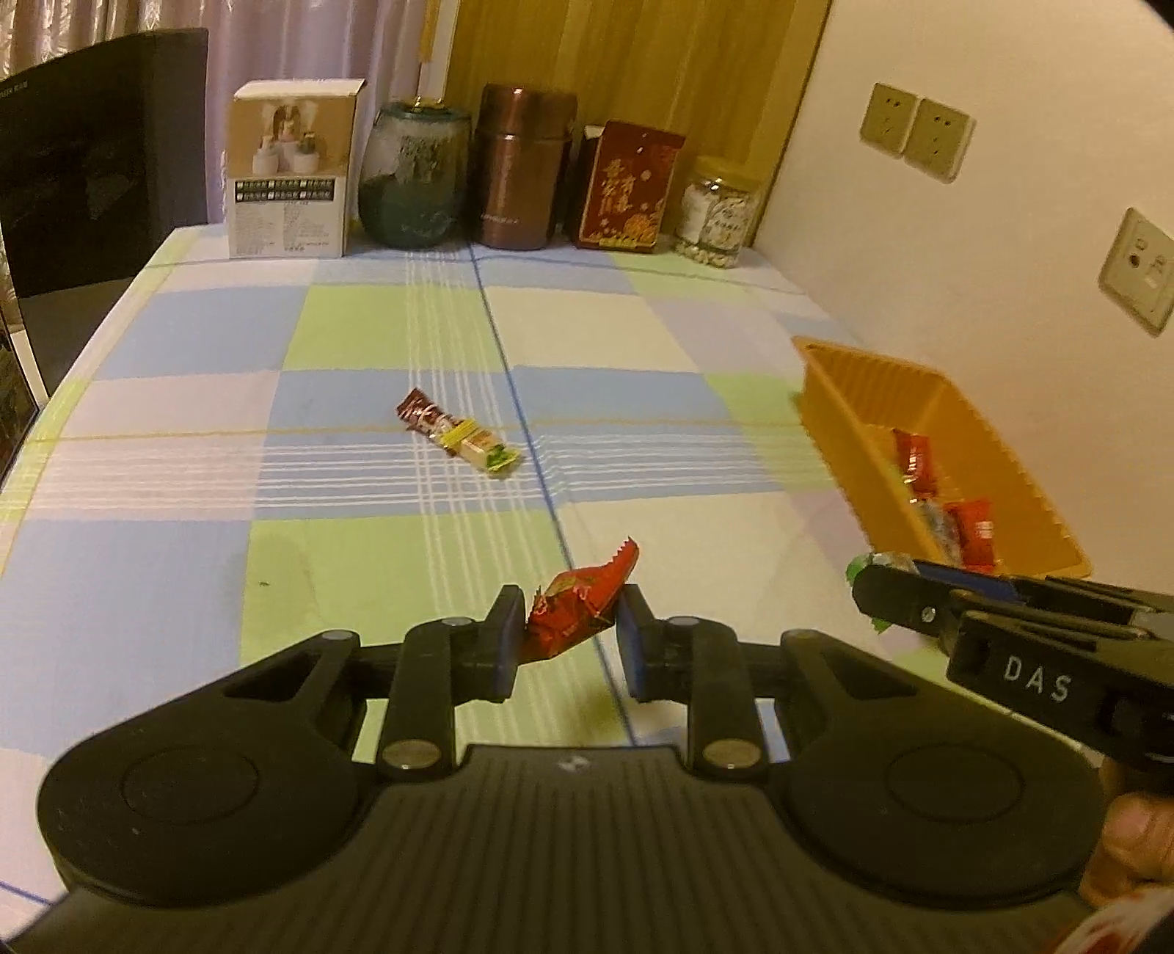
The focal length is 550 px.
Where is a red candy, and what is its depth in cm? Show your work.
Position in the image: (580, 599)
Endpoints: (562, 571), (596, 634)
Apparent size = sqrt((596 - 562)^2 + (634 - 571)^2) = 72 px
Real size ≈ 2.1 cm
Depth = focal length * real size / apparent size = 550 * 2.1 / 72 = 16.0 cm
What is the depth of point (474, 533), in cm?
30.8
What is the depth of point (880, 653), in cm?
28.7
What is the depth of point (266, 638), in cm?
22.8
